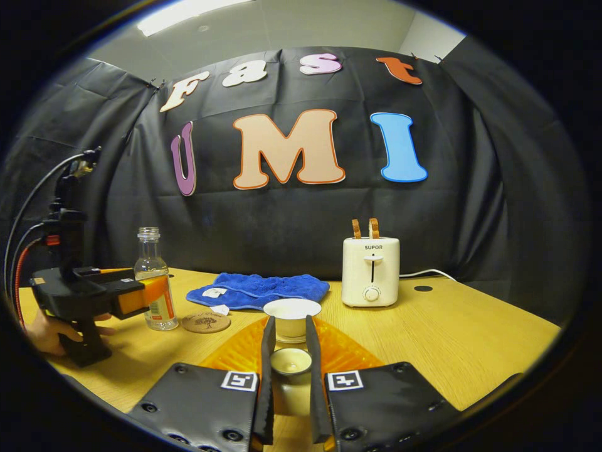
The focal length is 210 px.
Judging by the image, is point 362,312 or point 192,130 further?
point 192,130

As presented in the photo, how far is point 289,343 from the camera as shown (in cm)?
25.8

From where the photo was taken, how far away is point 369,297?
14.92 inches

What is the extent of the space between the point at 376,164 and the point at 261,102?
21.22 inches

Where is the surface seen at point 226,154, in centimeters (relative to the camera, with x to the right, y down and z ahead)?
(-28.1, -31.2, 67.5)

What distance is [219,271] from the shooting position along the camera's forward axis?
0.73m

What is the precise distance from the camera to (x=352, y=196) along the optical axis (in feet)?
2.06

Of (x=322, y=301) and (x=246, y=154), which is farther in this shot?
(x=246, y=154)

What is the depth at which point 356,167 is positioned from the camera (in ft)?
2.04

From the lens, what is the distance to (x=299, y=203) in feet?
2.14

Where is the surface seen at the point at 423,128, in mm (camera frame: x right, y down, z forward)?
(468, -421, 566)

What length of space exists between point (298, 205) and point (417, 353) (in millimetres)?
567

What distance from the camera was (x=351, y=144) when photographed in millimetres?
619

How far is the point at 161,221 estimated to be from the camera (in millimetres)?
737

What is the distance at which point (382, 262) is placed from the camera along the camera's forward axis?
1.272 feet

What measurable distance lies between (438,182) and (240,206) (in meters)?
0.71

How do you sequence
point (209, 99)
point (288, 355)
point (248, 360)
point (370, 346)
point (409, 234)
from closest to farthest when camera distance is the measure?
point (248, 360)
point (288, 355)
point (370, 346)
point (409, 234)
point (209, 99)

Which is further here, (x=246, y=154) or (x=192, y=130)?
(x=192, y=130)

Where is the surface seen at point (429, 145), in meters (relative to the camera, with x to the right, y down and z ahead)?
(0.472, -0.332, 0.562)

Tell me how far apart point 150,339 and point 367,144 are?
82.7 centimetres

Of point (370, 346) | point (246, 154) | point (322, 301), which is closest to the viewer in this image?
point (370, 346)

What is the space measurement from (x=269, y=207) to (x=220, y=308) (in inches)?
16.00

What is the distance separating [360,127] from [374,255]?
0.52 metres
